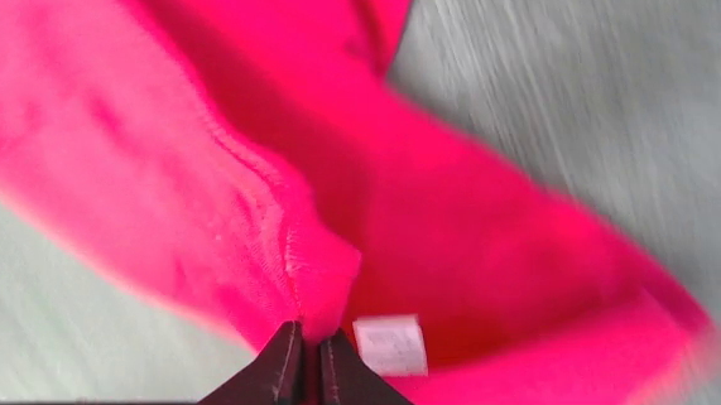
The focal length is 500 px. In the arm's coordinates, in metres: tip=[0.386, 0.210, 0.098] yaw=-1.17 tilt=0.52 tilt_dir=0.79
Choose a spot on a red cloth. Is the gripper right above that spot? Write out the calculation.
Red cloth: pixel (203, 129)
Going straight down, the gripper lands at: (347, 253)
Gap right in the image ~ -0.060 m
Gap up in the image ~ 0.051 m
Image right, in the arm's axes = (cos(yaw), sin(yaw)) = (cos(-1.17), sin(-1.17)) = (0.390, -0.921)
Image up, in the arm's axes = (-sin(yaw), cos(yaw)) = (0.921, 0.390)
Move = gap right * image right + gap up * image up = -0.060 * (0.390, -0.921) + 0.051 * (0.921, 0.390) = (0.024, 0.075) m
Target = tip + move = (0.386, 0.210) + (0.024, 0.075) = (0.410, 0.285) m
Length of the move = sqrt(0.024**2 + 0.075**2) = 0.079 m
Lined up (within 0.02 m)? 0.079 >= 0.02, so no
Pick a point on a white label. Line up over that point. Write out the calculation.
White label: pixel (388, 341)
Going straight down, the gripper lands at: (347, 253)
Gap right in the image ~ 0.020 m
Gap up in the image ~ -0.039 m
Image right, in the arm's axes = (cos(yaw), sin(yaw)) = (cos(-1.17), sin(-1.17)) = (0.390, -0.921)
Image up, in the arm's axes = (-sin(yaw), cos(yaw)) = (0.921, 0.390)
Move = gap right * image right + gap up * image up = 0.020 * (0.390, -0.921) + (-0.039) * (0.921, 0.390) = (-0.028, -0.034) m
Target = tip + move = (0.386, 0.210) + (-0.028, -0.034) = (0.358, 0.176) m
Length of the move = sqrt((-0.028)**2 + (-0.034)**2) = 0.044 m
Already lined up (within 0.02 m)? 0.044 >= 0.02, so no
